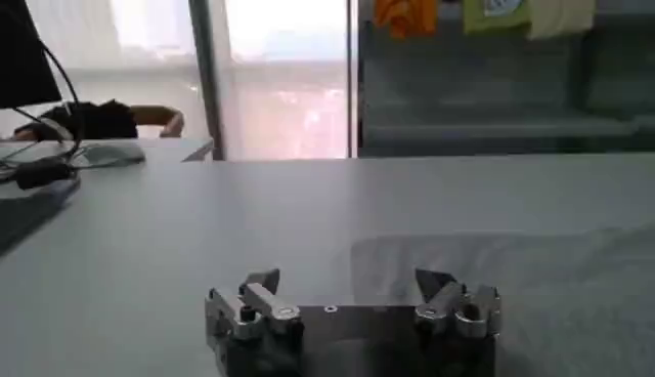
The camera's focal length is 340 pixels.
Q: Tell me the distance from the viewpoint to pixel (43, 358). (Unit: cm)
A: 21.8cm.
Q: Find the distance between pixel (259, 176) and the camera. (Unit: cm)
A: 52.8cm.
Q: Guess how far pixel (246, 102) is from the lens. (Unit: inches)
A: 66.5in.
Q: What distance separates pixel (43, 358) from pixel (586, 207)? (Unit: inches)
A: 20.8in.
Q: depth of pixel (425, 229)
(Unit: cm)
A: 35.6cm.
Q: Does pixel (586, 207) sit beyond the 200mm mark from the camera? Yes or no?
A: Yes.
